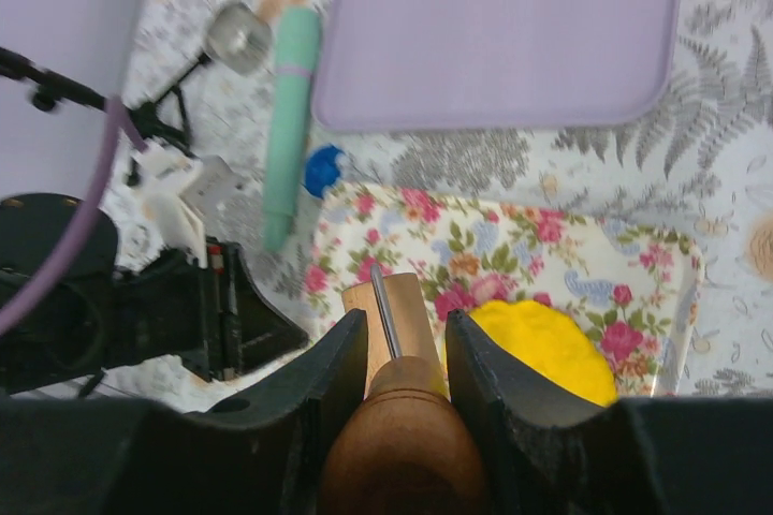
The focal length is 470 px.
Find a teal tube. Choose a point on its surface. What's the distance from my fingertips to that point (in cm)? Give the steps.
Where the fingertips would meet: pixel (406, 319), depth ≈ 14.9 cm
Teal tube: pixel (292, 117), depth ≈ 44.0 cm
Ahead = object depth − fingertip depth = 44.0 − 14.9 = 29.1 cm
Right of the fingertips ≈ -11.0 cm
Down from the fingertips ≈ -15.6 cm
Distance = √(ahead² + right² + down²) = √(29.1² + (-11.0)² + (-15.6)²) = 34.8 cm
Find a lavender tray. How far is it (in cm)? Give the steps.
Location: (496, 59)
Edges: (318, 66), (670, 66)
Size in pixels = 670 − 318 = 352 px
Physical size ≈ 31.0 cm
Distance = focal length × physical size ÷ size in pixels = 470 × 31.0 ÷ 352 = 41.4 cm
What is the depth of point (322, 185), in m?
0.43
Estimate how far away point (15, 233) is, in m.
0.21
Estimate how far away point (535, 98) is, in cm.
36.2
